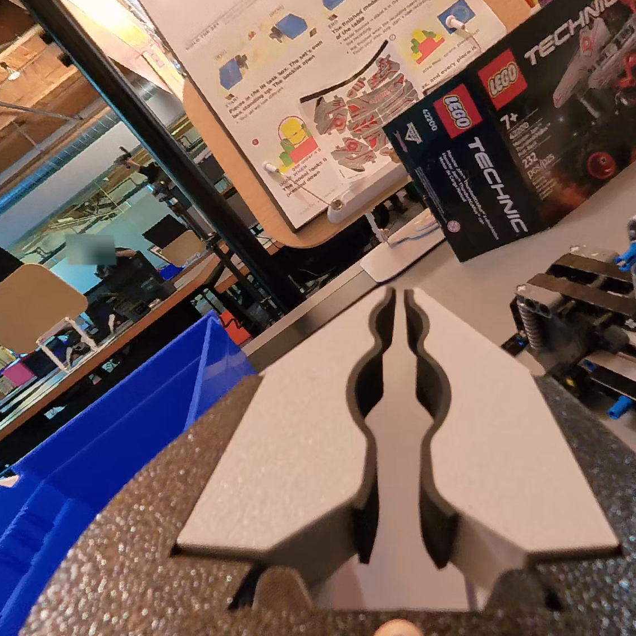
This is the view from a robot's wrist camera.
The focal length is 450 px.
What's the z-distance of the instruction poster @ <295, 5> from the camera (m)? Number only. 0.496
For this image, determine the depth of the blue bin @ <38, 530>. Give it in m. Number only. 0.388
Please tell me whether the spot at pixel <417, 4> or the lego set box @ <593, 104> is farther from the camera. spot at pixel <417, 4>
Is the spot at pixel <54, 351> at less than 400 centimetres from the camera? yes
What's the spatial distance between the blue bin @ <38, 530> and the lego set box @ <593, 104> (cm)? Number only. 54.3
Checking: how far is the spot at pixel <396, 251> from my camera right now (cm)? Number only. 58.0
